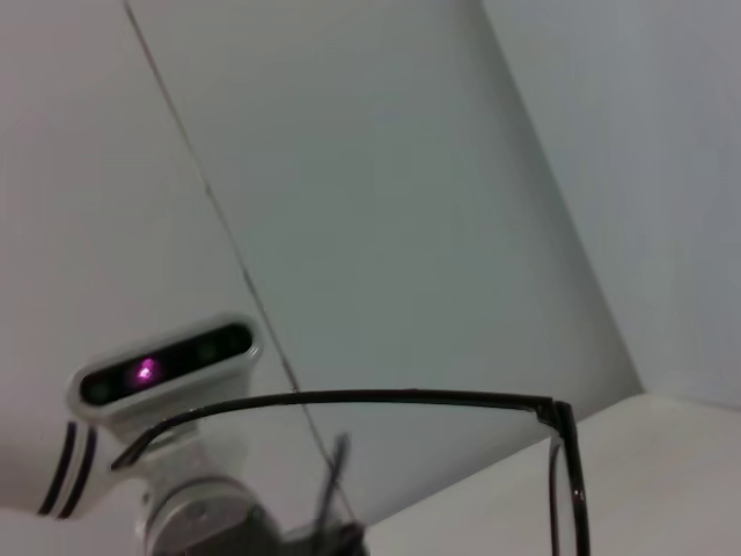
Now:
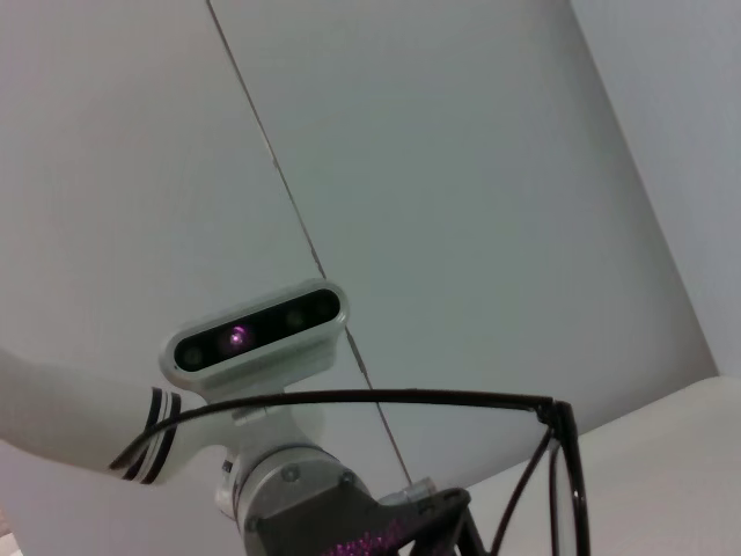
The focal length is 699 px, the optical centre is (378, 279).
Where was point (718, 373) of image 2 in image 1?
[643, 390]
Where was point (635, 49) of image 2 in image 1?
[557, 78]
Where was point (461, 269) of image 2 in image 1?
[395, 291]
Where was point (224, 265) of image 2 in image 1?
[152, 291]
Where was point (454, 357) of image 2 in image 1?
[389, 379]
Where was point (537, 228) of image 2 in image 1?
[469, 251]
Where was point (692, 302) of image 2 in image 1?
[618, 322]
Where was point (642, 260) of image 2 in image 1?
[569, 281]
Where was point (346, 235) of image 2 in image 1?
[279, 259]
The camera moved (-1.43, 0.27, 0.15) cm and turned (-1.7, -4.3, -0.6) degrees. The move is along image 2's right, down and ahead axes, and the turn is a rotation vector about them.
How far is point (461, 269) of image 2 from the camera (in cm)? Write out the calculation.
Match in image 1: (395, 291)
Lens distortion: small
Corrected for the turn = (395, 291) rotated by (1.7, 4.3, 0.6) degrees = (448, 271)
Parallax in x = 448 - 461 = -13 px
Pixels from centre = 448 - 378 = 70 px
Depth = (focal length · move right - pixels from centre · move ahead) / parallax = (699 · (-1.43) - 70 · 0.15) / (-13) = (-999.57 - 10.5) / (-13) = -1010.07 / (-13) = 77.7 cm
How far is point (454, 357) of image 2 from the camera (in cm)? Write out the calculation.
Match in image 1: (389, 379)
Lens distortion: small
Corrected for the turn = (389, 379) rotated by (1.7, 4.3, 0.6) degrees = (441, 359)
Parallax in x = 441 - 454 = -13 px
Pixels from centre = 441 - 378 = 63 px
Depth = (focal length · move right - pixels from centre · move ahead) / parallax = (699 · (-1.43) - 63 · 0.15) / (-13) = (-999.57 - 9.45) / (-13) = -1009.02 / (-13) = 77.6 cm
